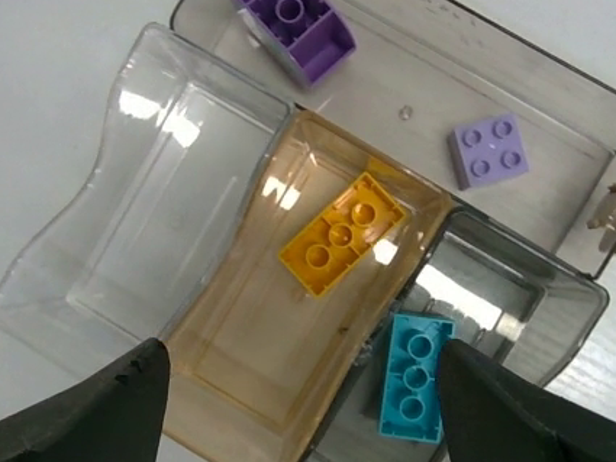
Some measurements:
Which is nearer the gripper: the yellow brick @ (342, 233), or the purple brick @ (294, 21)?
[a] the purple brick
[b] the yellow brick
b
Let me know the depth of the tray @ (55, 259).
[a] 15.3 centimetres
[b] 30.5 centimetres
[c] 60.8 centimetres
b
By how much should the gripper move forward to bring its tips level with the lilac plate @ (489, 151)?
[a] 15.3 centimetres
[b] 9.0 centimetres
a
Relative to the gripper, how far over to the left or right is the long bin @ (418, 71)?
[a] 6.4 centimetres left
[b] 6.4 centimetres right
b
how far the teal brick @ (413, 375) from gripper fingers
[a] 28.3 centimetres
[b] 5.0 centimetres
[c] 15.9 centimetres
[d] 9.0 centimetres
c
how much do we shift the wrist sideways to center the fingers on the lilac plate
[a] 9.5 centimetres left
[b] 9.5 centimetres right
b
